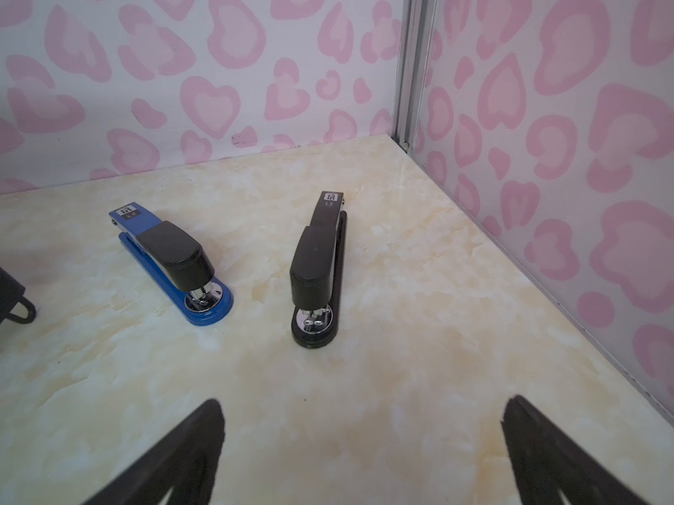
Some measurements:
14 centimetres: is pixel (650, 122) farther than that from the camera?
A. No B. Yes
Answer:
B.
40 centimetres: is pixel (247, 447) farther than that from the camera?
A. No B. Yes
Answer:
A.
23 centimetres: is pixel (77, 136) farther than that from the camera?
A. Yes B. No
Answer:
A.
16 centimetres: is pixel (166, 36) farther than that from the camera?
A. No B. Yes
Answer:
B.
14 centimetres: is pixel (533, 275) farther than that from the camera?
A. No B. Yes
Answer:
B.
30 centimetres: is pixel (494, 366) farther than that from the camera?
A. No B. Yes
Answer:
A.
